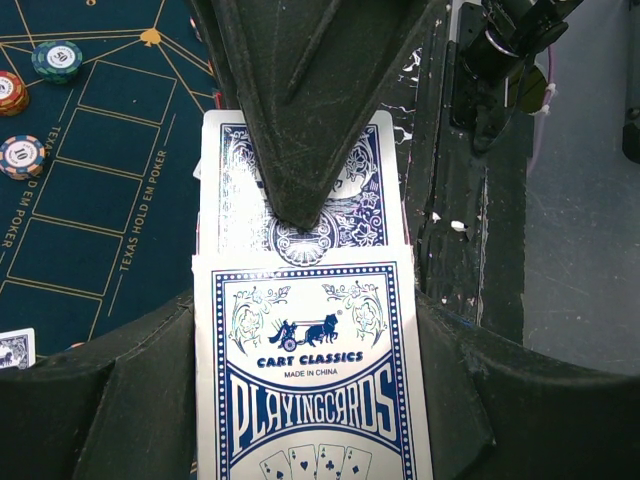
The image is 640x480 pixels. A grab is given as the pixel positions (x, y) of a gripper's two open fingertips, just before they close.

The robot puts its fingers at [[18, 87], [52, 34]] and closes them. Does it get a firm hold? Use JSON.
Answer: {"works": false, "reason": "slips"}

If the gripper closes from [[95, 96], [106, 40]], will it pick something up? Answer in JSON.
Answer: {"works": false, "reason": "misses"}

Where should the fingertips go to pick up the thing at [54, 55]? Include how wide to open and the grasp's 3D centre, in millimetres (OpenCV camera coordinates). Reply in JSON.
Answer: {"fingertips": [[30, 80], [94, 55]], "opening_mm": 68, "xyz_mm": [-265, -187, 412]}

